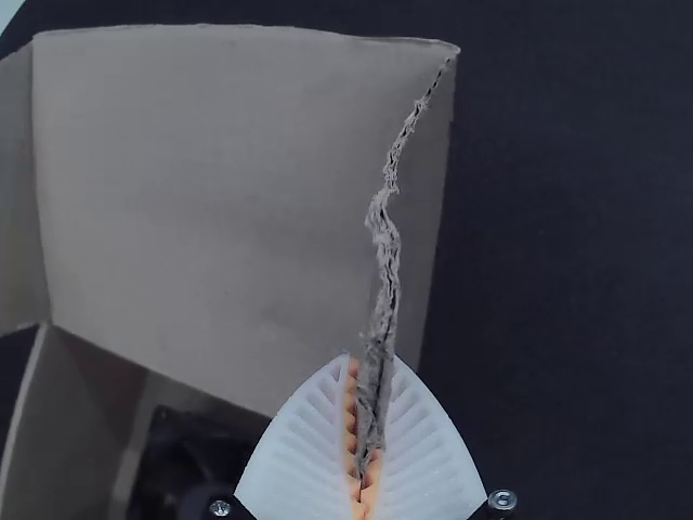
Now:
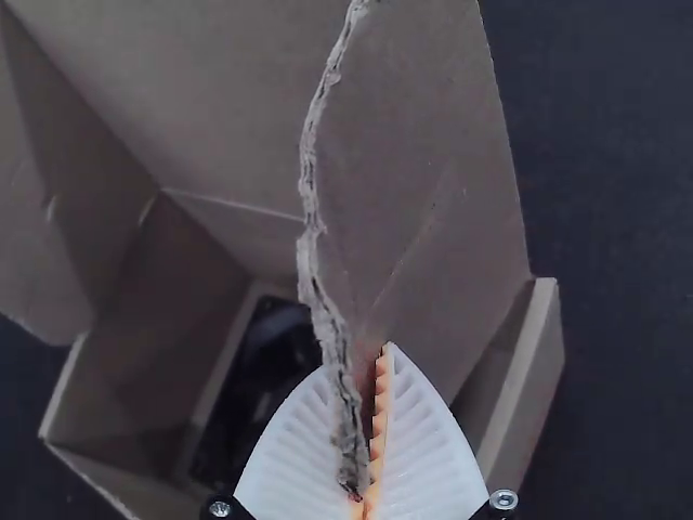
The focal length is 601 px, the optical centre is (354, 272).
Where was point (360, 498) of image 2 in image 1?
moved
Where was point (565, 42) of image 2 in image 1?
[484, 113]
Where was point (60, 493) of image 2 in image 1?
out of view
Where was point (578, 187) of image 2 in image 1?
[473, 305]
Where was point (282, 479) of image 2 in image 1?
moved
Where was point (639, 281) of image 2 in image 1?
[524, 415]
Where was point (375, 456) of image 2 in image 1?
moved
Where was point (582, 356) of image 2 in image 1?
hidden
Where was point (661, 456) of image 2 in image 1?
out of view
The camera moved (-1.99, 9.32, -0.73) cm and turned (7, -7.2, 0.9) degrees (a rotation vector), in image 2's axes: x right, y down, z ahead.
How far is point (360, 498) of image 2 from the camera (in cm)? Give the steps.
In image 1: it moved, so can't triangulate
Estimated depth ≈ 11.0 cm
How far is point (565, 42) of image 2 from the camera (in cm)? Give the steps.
In image 1: (484, 113)
Lens distortion: too large to triangulate
Estimated depth ≈ 33.3 cm
